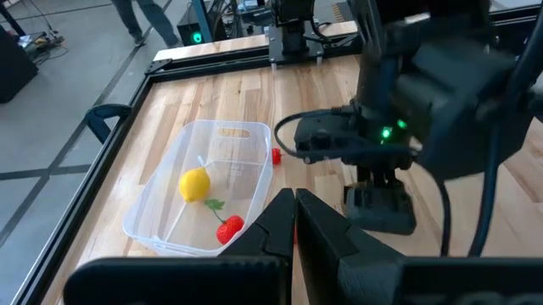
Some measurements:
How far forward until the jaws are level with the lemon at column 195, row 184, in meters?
0.281 meters
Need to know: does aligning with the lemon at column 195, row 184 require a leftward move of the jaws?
Yes
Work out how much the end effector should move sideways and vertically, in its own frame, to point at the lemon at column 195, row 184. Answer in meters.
0.130 meters to the left; 0.129 meters down
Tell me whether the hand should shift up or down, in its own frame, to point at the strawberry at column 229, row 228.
Down
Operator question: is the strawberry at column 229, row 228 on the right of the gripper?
No
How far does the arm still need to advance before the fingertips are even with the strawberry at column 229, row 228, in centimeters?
22.2 centimeters
